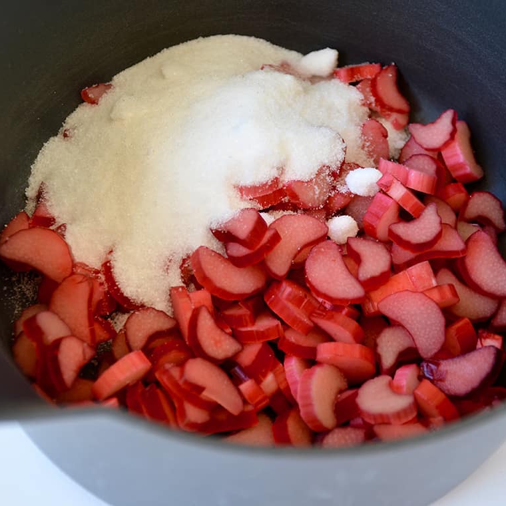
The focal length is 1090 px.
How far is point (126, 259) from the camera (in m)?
0.364
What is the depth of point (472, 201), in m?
0.390
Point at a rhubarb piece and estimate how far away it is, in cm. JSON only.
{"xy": [465, 371], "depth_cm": 33.9}
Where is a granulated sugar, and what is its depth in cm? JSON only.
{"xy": [188, 154], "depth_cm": 38.1}
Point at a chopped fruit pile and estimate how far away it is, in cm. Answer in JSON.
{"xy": [298, 299], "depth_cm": 35.6}
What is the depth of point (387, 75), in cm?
41.3
